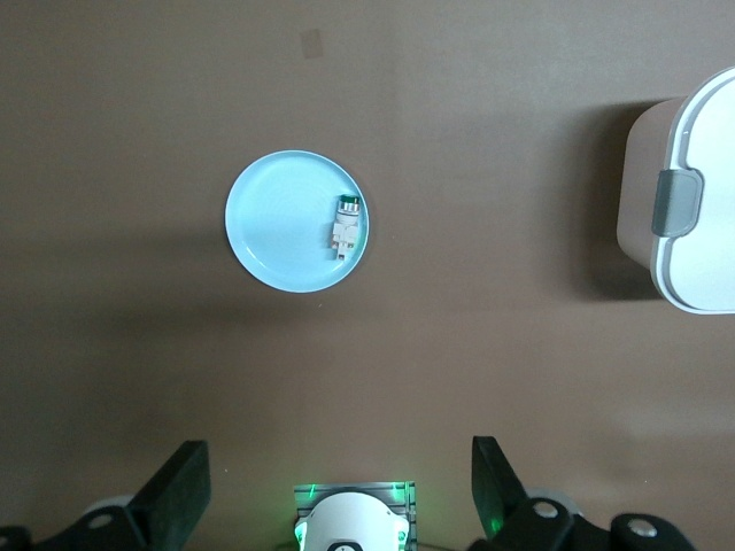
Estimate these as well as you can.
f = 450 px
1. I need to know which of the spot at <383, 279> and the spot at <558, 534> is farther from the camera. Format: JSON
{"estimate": "spot at <383, 279>"}
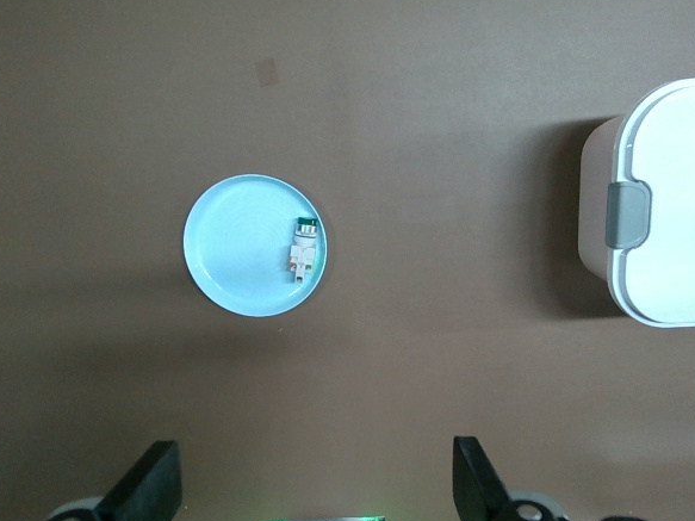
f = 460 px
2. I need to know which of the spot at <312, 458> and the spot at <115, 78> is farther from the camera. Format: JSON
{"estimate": "spot at <312, 458>"}
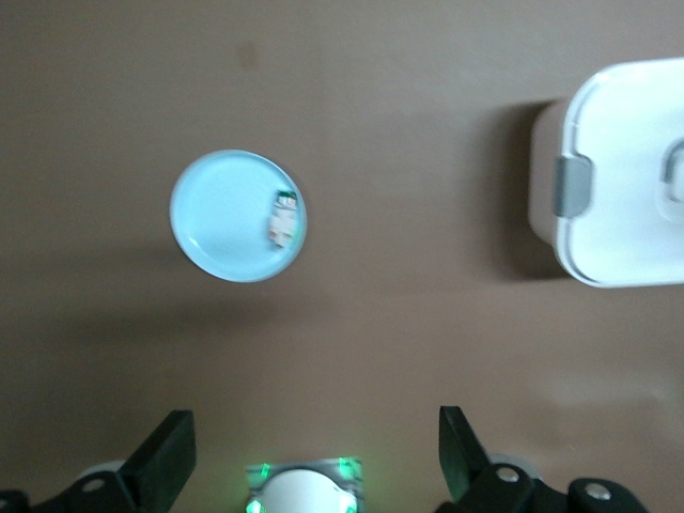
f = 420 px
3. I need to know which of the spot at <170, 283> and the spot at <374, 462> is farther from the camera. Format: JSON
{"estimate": "spot at <374, 462>"}
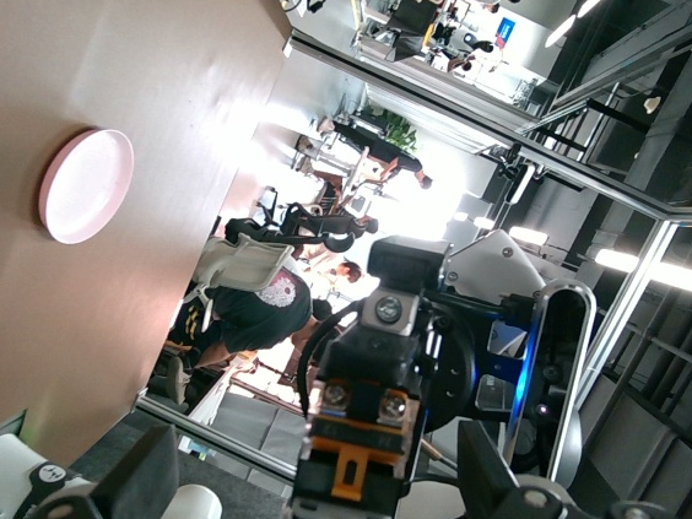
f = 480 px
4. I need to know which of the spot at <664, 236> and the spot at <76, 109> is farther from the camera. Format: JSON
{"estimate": "spot at <664, 236>"}
